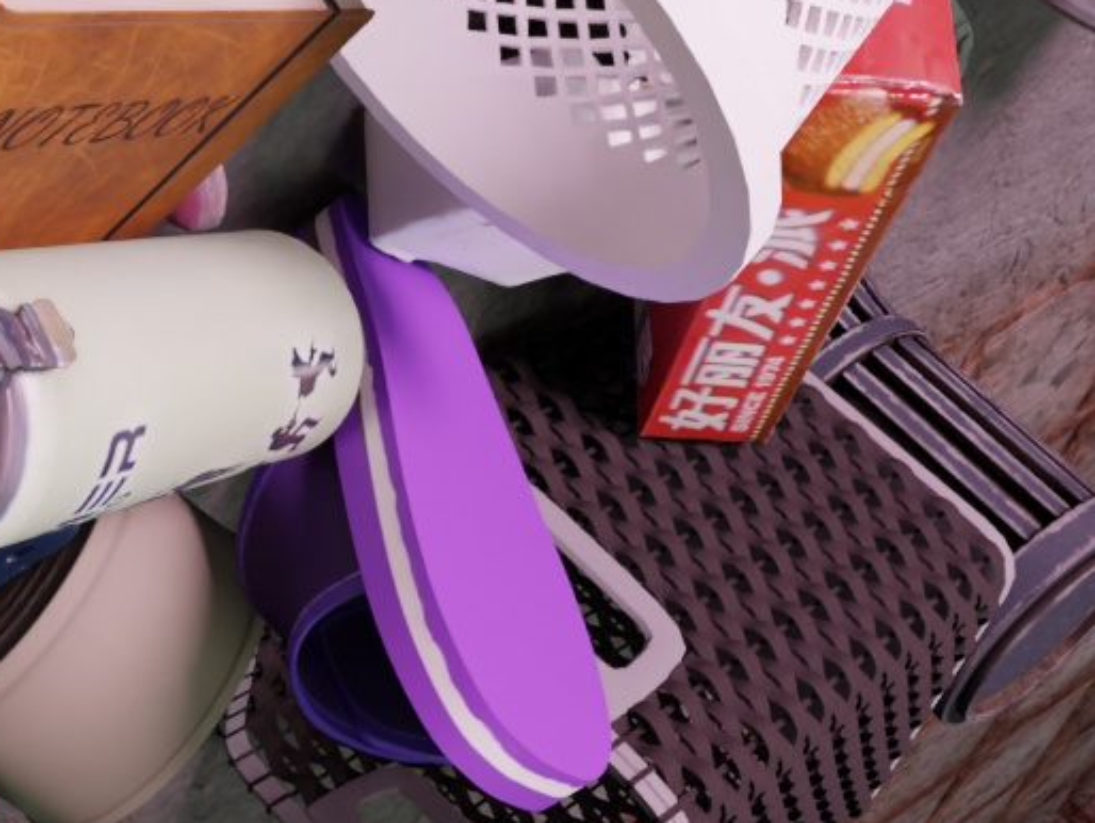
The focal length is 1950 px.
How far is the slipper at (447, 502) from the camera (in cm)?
67.0
